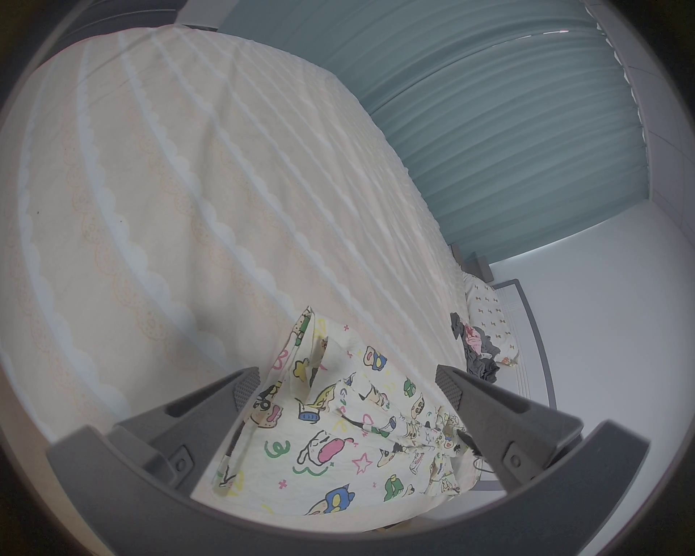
[INFO] straight-line distance the surface at <509, 200> to the surface at <395, 168>: 112 cm.
[INFO] extra depth of the surface at <500, 161> over the surface at <395, 168>: 18 cm.
[INFO] closer to viewer the surface at <249, 176> vs the surface at <500, 186>: The surface at <249, 176>.
[INFO] distance from camera to the surface at <309, 185>: 26 cm.
[INFO] depth at the surface at <380, 432>: 19 cm.
[INFO] measured depth of the surface at <509, 200>: 114 cm.
